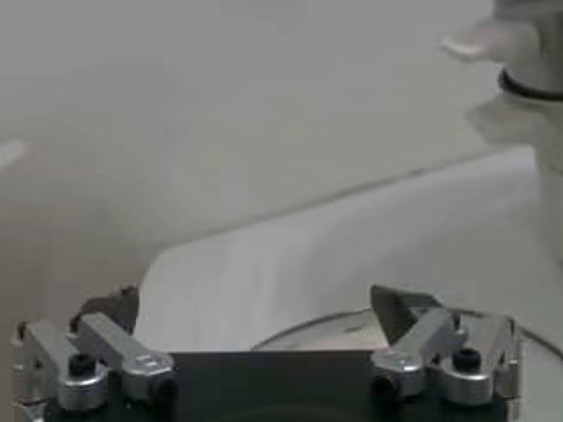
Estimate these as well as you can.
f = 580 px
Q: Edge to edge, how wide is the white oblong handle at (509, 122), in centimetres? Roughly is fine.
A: about 3 centimetres
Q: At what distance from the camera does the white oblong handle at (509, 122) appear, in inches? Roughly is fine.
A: about 16 inches
